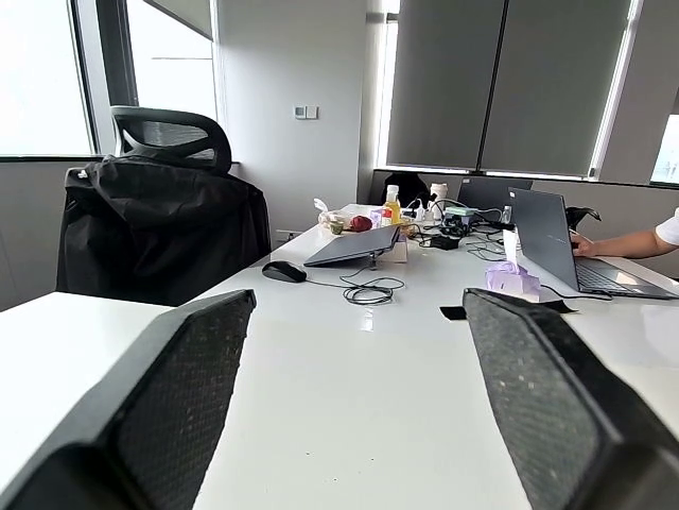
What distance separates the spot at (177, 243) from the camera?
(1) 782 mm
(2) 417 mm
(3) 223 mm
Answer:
(1)
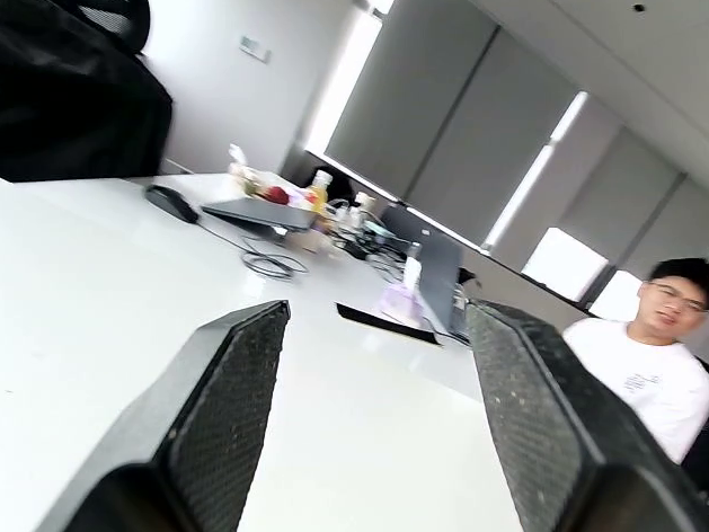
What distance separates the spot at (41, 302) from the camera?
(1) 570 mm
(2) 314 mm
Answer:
(2)
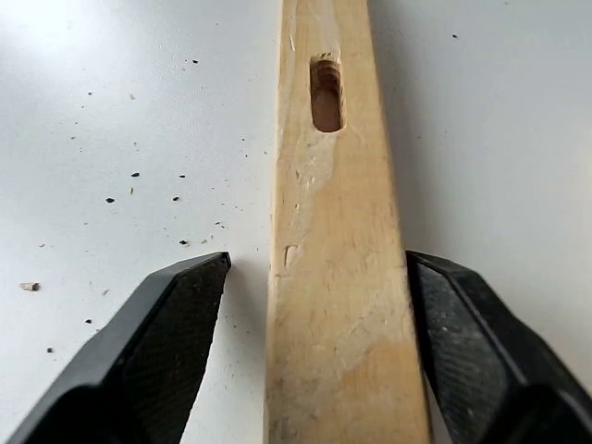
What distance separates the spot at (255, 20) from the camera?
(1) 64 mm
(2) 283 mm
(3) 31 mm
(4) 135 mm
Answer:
(4)
